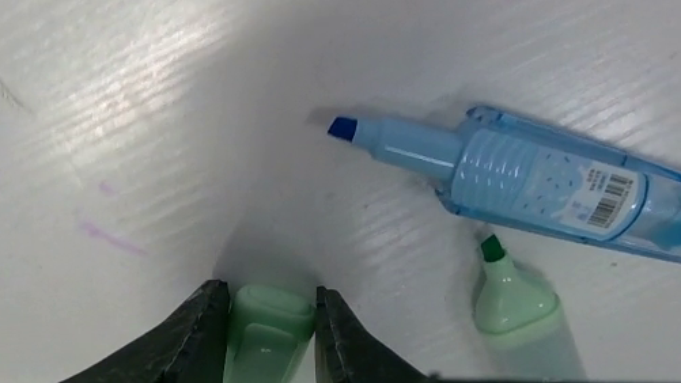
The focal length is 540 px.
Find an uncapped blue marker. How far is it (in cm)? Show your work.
Position in the image: (537, 179)
Opposite edges: (519, 228), (544, 126)
Span in pixels = √((544 - 519)² + (228 - 126)²) = 105 px
Physical span ≈ 2.5 cm
Distance = focal length · physical span / span in pixels = 540 · 2.5 / 105 = 12.9 cm
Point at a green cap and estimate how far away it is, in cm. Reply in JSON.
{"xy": [261, 376], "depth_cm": 13.9}
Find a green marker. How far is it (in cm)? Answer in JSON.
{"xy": [517, 313], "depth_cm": 14.5}
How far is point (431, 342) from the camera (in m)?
0.160
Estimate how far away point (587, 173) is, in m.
0.125
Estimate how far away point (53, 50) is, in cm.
12.2
